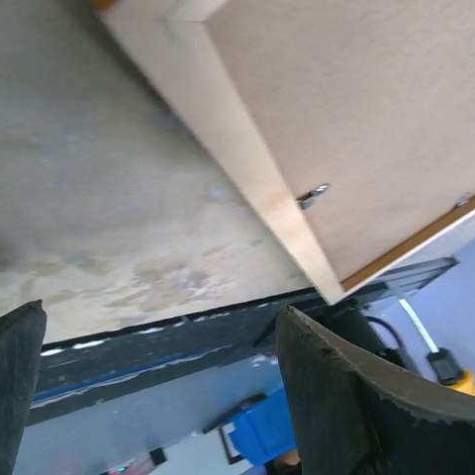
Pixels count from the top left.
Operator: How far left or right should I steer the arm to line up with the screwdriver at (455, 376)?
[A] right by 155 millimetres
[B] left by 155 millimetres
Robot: [A]
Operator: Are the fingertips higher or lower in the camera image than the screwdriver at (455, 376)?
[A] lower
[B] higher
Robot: [B]
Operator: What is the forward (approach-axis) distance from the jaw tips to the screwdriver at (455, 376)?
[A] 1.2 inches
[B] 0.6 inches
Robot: [B]
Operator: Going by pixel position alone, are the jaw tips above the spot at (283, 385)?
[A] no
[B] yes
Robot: [B]
